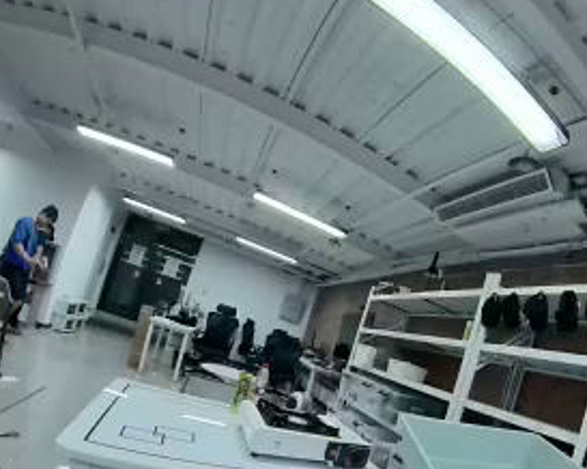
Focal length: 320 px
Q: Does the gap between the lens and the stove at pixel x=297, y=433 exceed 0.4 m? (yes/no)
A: yes
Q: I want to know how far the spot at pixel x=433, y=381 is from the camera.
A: Close to 2.98 m.
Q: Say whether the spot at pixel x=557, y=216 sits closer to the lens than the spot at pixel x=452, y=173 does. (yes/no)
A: yes
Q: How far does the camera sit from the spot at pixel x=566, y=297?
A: The spot at pixel x=566, y=297 sits about 1.39 m away.
